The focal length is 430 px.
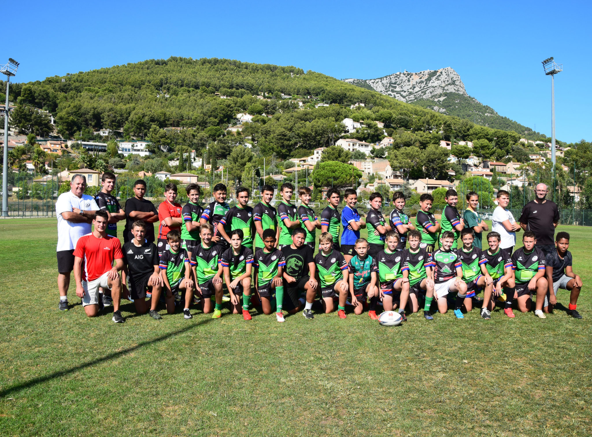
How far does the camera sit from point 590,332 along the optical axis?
5.27m

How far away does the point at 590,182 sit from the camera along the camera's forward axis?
120 feet

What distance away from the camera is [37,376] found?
3.87 m

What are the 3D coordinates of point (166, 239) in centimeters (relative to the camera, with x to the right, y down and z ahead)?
(-202, 33, 665)

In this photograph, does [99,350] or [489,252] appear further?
[489,252]

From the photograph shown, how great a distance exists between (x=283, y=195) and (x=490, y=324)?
354 centimetres

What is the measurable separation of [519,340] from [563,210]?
34.1 metres

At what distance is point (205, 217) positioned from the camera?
6.80 meters

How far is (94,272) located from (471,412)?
5.01 m

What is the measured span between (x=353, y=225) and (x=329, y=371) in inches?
122

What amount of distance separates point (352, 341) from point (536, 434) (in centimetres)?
222

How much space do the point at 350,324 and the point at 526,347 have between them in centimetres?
208

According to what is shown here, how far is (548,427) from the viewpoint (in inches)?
122

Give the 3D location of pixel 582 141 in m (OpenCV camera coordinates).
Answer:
(31.92, -8.53, 47.41)

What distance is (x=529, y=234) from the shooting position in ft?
20.8

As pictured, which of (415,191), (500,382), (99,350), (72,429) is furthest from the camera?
(415,191)

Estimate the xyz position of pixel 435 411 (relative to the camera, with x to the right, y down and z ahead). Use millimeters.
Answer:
(1099, 1519, 3348)

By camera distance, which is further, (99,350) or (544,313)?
(544,313)

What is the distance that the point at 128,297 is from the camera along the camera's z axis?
6.57m

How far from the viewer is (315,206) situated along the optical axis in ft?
190

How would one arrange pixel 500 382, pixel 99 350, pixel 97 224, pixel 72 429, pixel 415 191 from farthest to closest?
pixel 415 191
pixel 97 224
pixel 99 350
pixel 500 382
pixel 72 429

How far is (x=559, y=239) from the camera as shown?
248 inches

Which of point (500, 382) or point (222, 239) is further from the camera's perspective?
point (222, 239)
